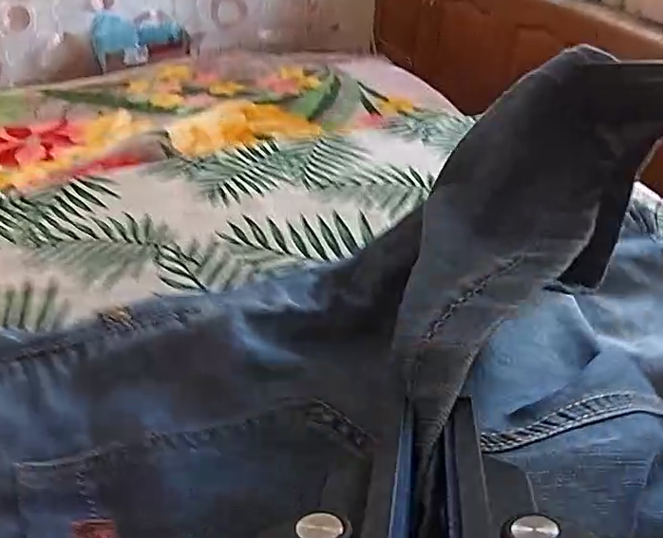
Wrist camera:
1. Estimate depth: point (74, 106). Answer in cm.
115.3
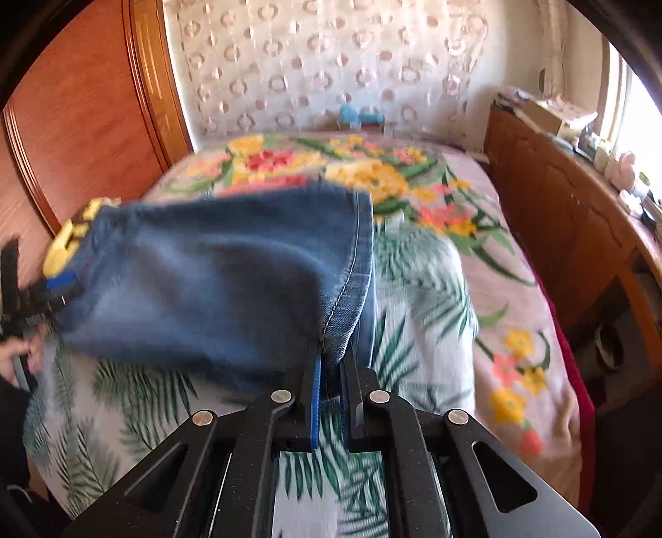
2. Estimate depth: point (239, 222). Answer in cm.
26.0
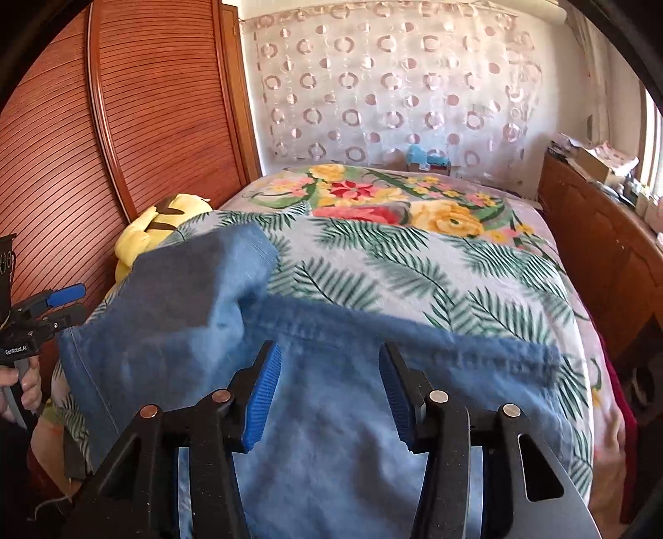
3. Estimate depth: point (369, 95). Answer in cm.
146.2
